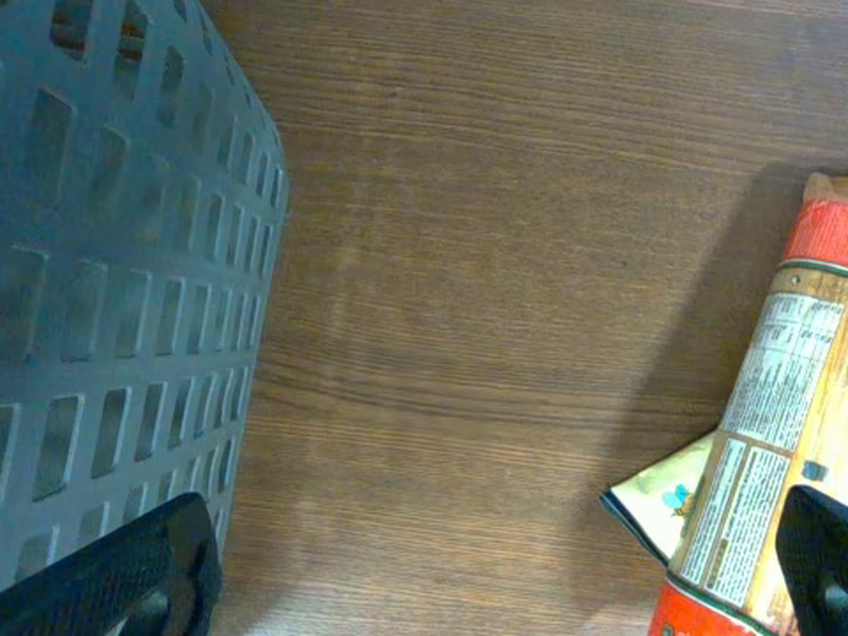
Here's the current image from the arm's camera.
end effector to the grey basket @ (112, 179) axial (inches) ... 3.8
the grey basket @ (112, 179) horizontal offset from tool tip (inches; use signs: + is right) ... -4.4
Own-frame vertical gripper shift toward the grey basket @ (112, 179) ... up
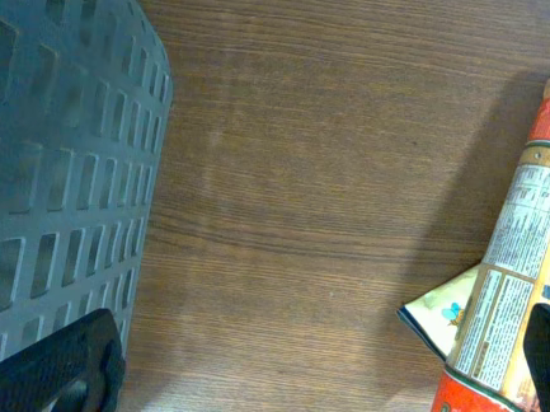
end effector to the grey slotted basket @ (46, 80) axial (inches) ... 4.3
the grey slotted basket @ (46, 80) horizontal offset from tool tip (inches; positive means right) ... -4.8
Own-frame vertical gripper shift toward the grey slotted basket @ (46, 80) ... up
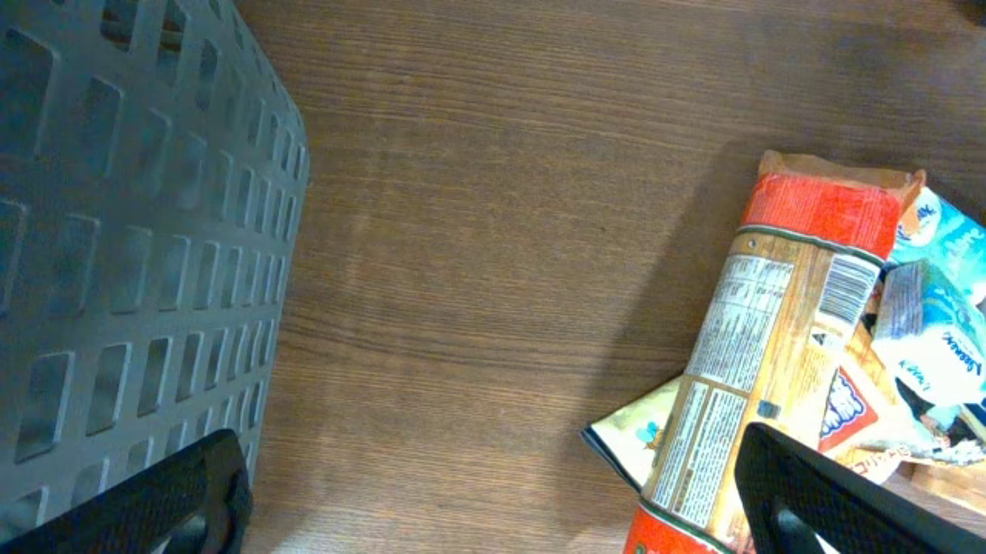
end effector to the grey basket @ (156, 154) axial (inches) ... 3.7
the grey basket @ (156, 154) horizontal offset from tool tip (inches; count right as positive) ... -4.4
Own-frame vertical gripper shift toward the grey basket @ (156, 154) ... up
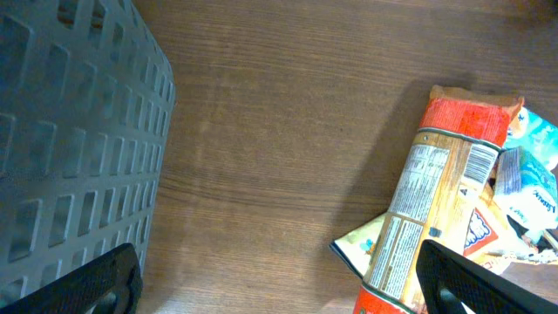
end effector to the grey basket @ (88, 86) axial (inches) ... 3.7
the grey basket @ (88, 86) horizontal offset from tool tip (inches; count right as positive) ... -4.4
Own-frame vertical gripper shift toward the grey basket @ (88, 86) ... up
